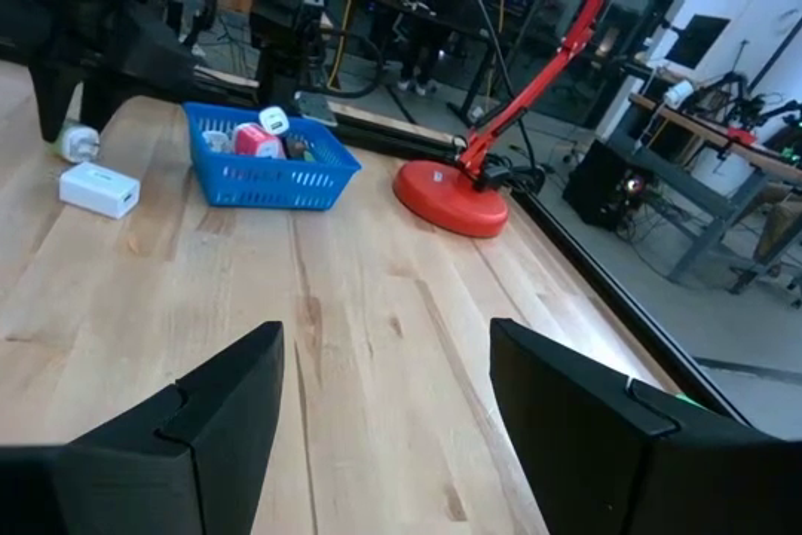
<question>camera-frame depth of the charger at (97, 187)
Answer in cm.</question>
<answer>36.8</answer>
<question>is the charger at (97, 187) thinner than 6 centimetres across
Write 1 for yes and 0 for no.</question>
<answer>1</answer>
